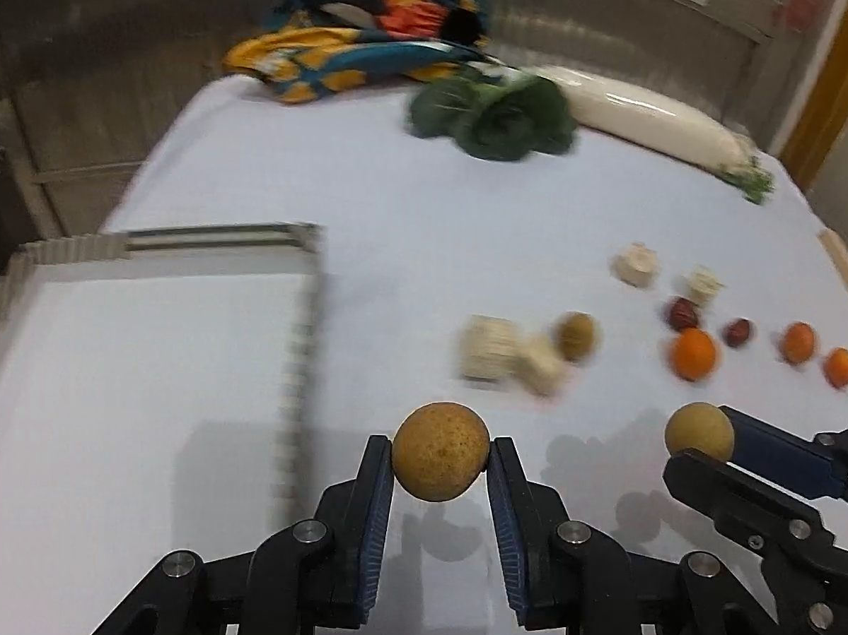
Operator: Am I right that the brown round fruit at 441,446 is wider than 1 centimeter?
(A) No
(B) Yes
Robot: B
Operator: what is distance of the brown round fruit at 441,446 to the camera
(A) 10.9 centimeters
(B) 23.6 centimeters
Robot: A
